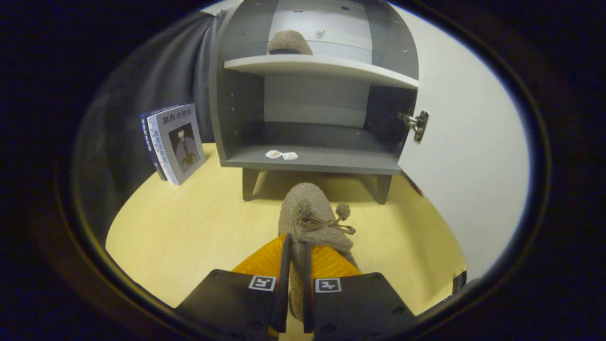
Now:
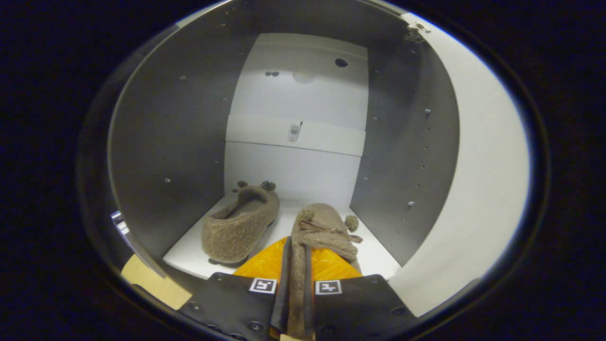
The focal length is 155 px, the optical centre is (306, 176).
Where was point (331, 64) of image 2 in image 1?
[339, 8]
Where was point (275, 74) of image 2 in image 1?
[300, 11]
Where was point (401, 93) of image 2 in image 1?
[385, 18]
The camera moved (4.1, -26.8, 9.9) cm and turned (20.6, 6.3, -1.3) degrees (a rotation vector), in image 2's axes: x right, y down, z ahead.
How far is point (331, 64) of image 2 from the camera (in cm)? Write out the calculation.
Match in image 1: (339, 8)
Lens distortion: too large to triangulate
Depth by eye ≈ 31.4 cm
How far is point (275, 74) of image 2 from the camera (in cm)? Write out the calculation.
Match in image 1: (300, 11)
Lens distortion: too large to triangulate
Depth by eye ≈ 30.8 cm
